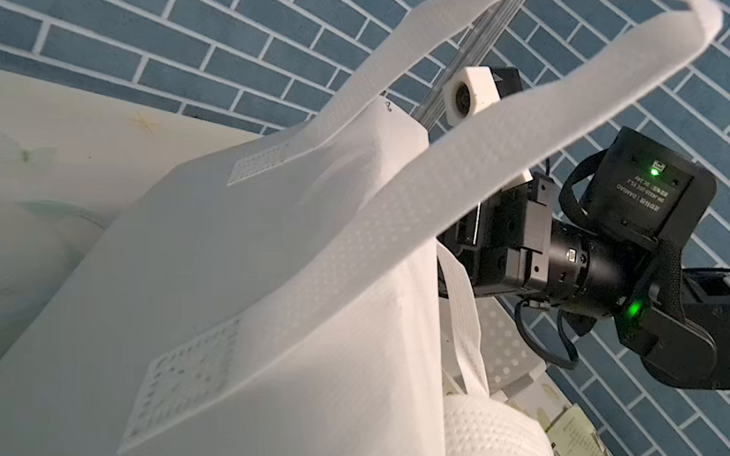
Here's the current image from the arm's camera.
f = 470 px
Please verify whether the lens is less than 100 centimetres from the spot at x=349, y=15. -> Yes.
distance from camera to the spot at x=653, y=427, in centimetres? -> I'd say 66.8 centimetres.
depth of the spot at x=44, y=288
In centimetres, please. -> Roughly 36.2 centimetres.
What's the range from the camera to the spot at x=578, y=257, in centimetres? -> 27.2 centimetres, roughly.
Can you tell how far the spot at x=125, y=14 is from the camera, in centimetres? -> It's roughly 55.1 centimetres from the lens.
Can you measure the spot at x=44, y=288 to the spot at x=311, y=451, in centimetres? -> About 33.8 centimetres.
